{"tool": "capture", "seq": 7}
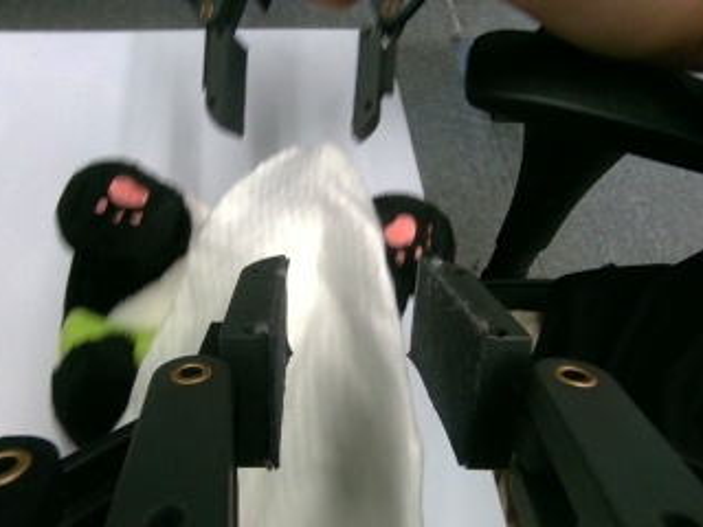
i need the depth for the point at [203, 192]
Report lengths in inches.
12.3 inches.
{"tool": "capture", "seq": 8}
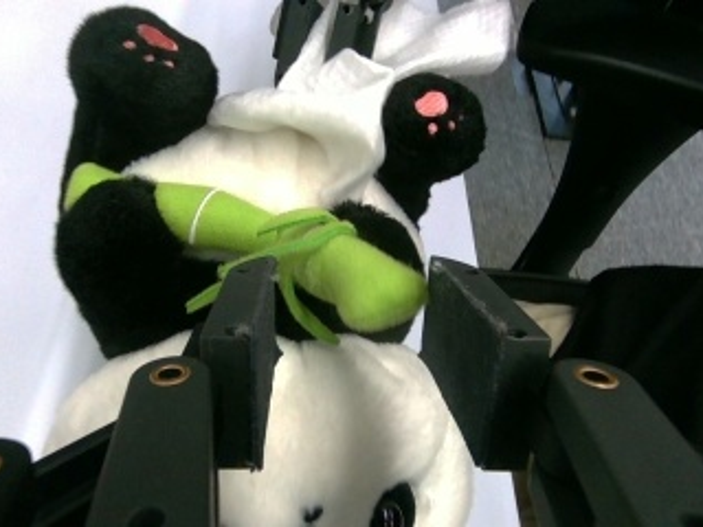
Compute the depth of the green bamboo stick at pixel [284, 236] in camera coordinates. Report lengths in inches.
5.3 inches.
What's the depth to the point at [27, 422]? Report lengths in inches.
8.1 inches.
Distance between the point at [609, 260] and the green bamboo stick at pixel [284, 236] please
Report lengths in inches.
46.7 inches.
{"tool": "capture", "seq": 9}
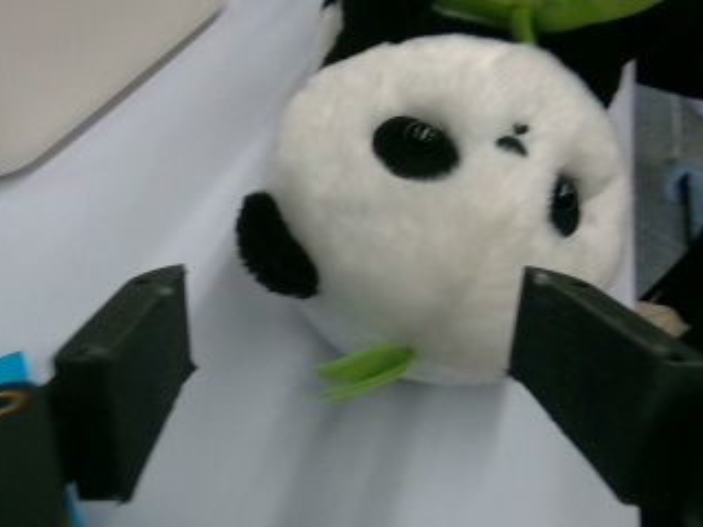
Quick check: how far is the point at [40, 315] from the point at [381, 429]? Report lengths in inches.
6.1 inches.
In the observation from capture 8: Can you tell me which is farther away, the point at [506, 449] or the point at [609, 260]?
The point at [609, 260].
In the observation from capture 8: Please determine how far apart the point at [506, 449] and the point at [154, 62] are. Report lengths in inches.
5.5 inches.
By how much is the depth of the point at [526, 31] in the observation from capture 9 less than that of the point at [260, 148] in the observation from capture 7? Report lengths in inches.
6.4 inches.
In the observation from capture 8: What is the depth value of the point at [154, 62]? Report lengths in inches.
5.6 inches.
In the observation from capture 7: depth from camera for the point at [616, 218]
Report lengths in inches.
49.5 inches.
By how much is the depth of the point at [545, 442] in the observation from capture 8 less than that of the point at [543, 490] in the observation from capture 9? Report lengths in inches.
4.7 inches.
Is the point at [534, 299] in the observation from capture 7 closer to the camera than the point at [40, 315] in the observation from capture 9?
No.
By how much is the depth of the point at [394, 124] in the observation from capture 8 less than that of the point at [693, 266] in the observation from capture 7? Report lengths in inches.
9.1 inches.
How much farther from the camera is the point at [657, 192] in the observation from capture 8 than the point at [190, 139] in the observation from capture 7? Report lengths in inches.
36.9 inches.
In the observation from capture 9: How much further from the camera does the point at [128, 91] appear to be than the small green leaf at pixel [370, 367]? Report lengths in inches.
5.4 inches.
